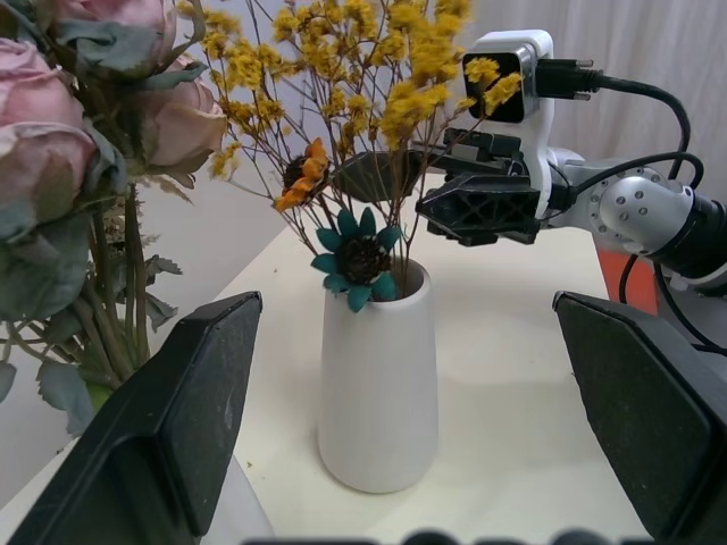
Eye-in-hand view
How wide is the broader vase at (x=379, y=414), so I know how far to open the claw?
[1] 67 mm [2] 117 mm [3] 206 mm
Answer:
[1]
